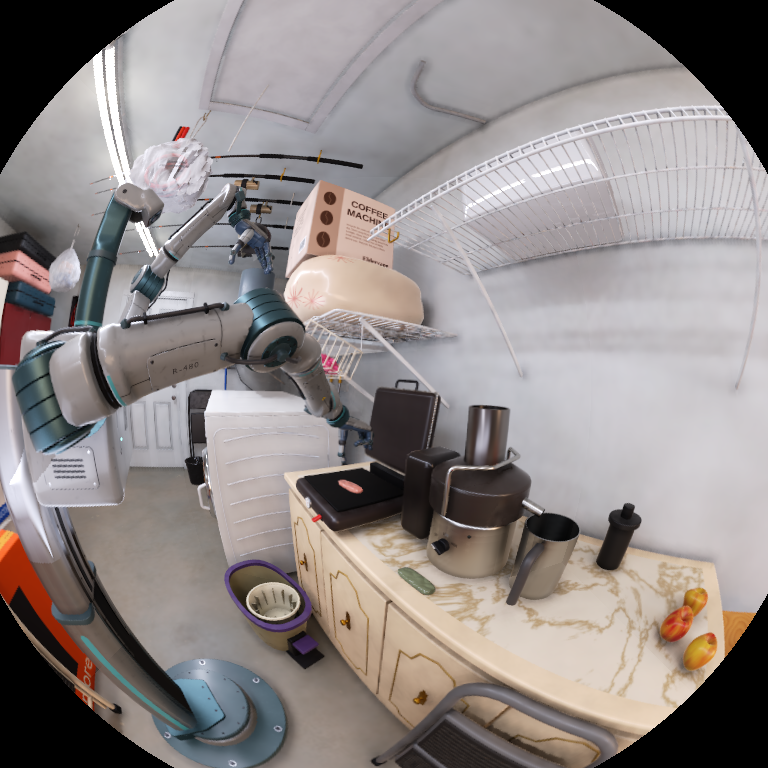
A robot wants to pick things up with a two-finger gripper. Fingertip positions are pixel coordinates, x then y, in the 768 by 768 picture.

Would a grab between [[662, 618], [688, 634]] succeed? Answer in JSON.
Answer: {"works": true}

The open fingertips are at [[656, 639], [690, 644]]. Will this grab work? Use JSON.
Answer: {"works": false, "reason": "slips"}

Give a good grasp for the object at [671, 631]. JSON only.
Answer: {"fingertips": [[661, 617], [688, 636]]}

